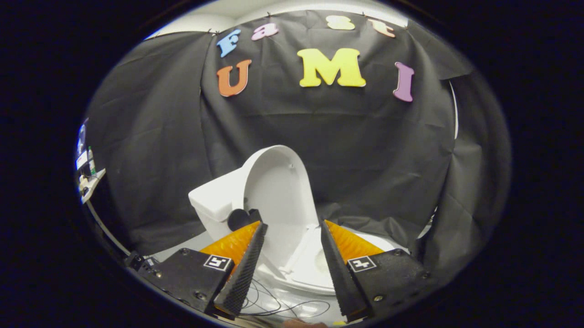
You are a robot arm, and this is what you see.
Pixel (x=355, y=170) is more remote from the camera than the white tank located at (x=214, y=200) by 29.0 inches.
Given pixel (x=205, y=194) and pixel (x=394, y=199), the farther one from the lens is pixel (x=394, y=199).
Pixel (x=327, y=67) lies at roughly 26.4 inches from the camera.
